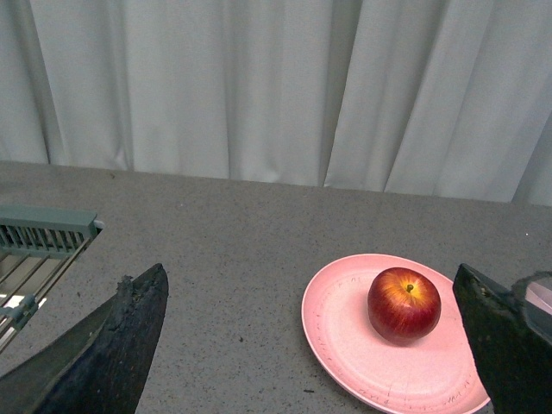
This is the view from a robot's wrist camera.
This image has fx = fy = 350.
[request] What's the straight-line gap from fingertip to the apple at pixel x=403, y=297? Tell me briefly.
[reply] Looks like 311 millimeters.
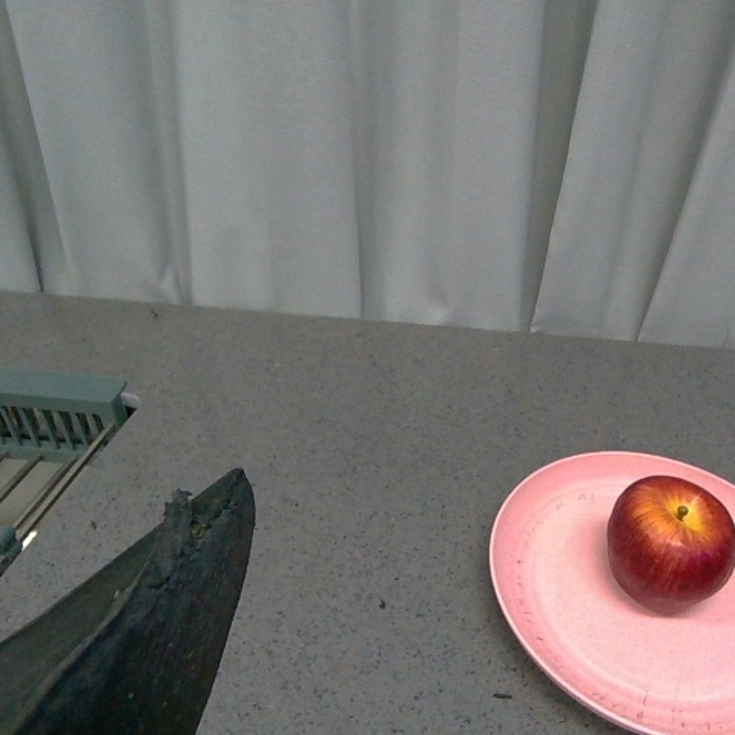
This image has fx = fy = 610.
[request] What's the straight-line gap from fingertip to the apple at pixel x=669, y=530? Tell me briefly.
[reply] Looks like 311 millimeters.
